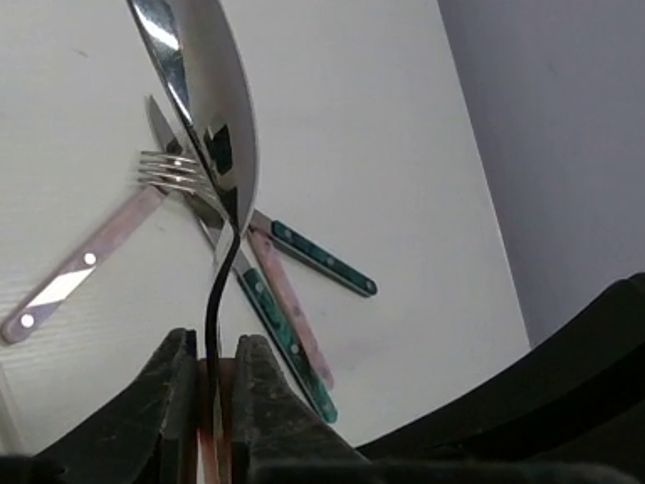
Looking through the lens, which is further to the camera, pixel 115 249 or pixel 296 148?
pixel 296 148

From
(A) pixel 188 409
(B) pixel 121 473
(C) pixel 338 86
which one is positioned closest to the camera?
(B) pixel 121 473

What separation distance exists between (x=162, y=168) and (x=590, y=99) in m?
0.499

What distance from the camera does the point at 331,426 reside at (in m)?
0.432

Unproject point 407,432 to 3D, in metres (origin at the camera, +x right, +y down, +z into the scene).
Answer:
(0.021, 0.048, 0.167)

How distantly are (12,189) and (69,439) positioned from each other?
0.250 metres

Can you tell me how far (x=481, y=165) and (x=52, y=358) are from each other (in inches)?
20.23

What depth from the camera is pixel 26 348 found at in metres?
0.285

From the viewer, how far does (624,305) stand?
0.165 metres

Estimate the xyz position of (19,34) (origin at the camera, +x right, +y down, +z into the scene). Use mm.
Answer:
(-154, -106, 322)

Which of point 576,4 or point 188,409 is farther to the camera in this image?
point 576,4

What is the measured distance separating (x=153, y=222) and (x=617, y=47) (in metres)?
0.528

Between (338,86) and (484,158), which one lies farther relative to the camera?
(484,158)

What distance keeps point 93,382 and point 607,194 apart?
565 mm

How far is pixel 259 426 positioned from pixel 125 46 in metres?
0.335

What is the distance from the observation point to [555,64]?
718 mm

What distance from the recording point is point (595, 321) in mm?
167

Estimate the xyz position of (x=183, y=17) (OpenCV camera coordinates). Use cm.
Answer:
(-2.2, -3.5, 10.3)

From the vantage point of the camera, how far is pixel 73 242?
31.7 cm

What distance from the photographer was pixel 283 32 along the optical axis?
0.496m

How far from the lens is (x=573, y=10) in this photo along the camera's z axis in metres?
0.704

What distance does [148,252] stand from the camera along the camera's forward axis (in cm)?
35.1

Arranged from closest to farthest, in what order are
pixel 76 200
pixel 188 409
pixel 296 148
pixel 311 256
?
pixel 188 409
pixel 76 200
pixel 311 256
pixel 296 148
